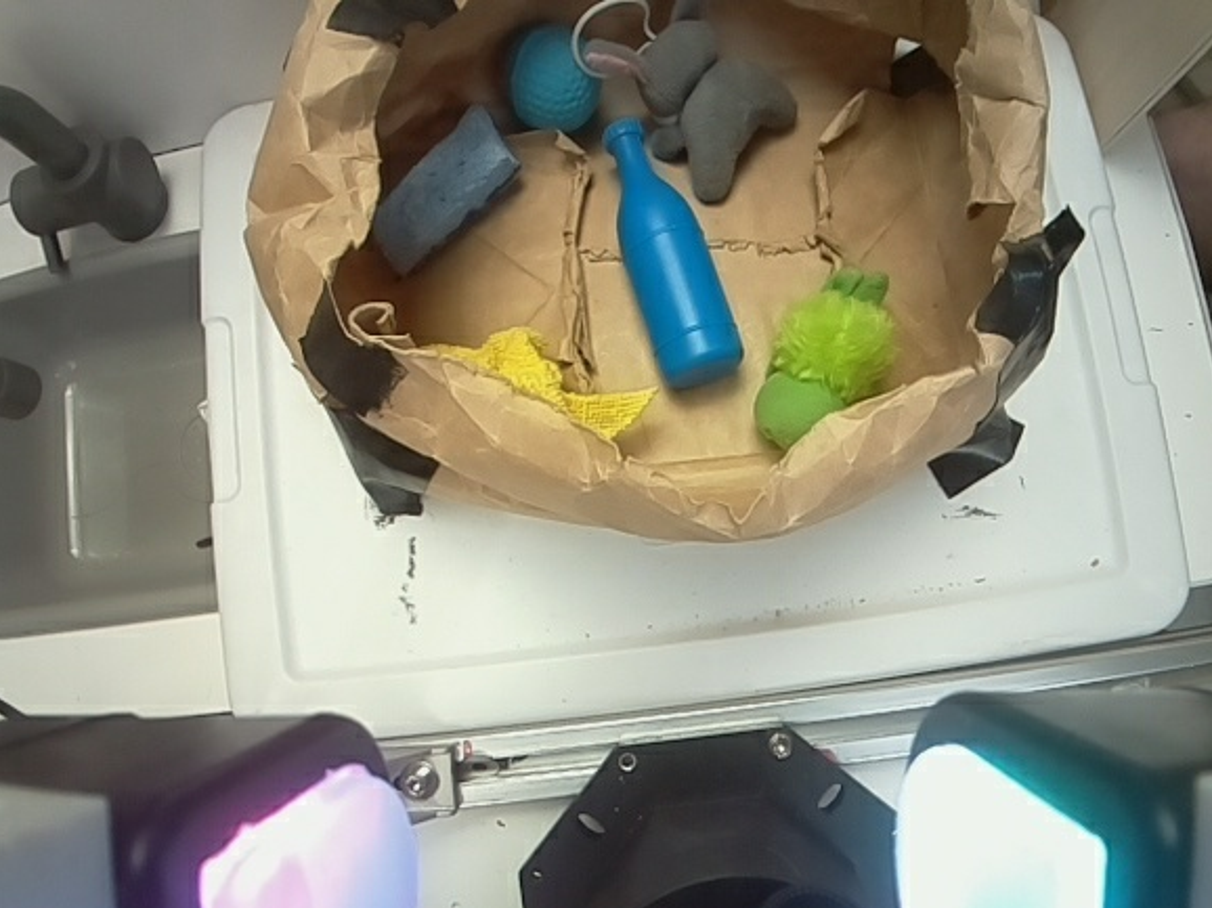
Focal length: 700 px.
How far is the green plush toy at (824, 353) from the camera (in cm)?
25.3
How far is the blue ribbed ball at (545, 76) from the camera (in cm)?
28.2
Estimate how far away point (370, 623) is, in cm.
28.5
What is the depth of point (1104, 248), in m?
0.290
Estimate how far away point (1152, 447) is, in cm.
28.1
